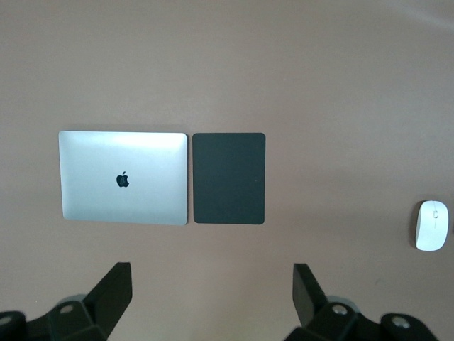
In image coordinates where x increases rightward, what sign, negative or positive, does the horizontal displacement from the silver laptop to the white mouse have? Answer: positive
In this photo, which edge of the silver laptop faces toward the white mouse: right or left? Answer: right
